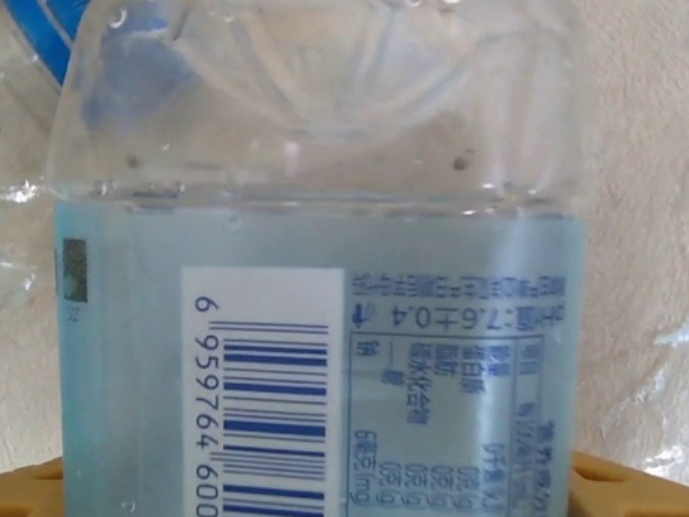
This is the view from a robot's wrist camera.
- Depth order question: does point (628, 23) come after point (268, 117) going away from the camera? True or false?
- true
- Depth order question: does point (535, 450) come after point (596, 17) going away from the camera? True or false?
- false
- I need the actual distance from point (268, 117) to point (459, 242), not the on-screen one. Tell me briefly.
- Around 2.5 cm.
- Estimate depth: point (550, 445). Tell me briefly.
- Around 6.3 cm.
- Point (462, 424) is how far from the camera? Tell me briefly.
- Around 5.9 cm.
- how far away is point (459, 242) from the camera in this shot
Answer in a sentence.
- That's 5.9 cm.
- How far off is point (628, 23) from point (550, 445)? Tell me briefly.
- Somewhere around 7.2 cm.
